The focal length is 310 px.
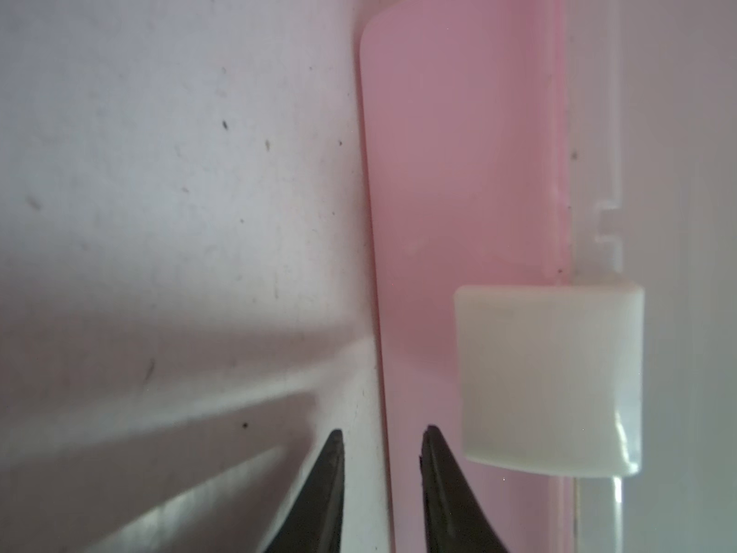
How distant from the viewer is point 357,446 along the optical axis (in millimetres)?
125

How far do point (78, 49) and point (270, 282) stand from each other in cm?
5.4

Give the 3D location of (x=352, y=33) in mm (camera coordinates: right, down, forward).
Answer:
(-6, -88, 118)

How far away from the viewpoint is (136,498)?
5.9cm

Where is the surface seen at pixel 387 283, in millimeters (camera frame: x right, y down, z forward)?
(8, 3, 130)

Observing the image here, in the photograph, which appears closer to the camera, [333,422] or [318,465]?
[318,465]

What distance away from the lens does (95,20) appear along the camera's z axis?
0.054m

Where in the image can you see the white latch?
(548, 379)

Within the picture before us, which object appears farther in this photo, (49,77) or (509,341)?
(509,341)

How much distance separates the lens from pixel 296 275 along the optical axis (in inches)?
3.77

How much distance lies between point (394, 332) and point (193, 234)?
86 mm

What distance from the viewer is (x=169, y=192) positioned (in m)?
0.064

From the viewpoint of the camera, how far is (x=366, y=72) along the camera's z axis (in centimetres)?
11.8

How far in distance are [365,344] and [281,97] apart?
8.9 cm

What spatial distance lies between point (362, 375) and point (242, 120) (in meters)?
0.095

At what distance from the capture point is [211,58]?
7.0 cm

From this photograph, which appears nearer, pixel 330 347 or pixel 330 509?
pixel 330 509

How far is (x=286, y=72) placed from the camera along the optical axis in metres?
0.088
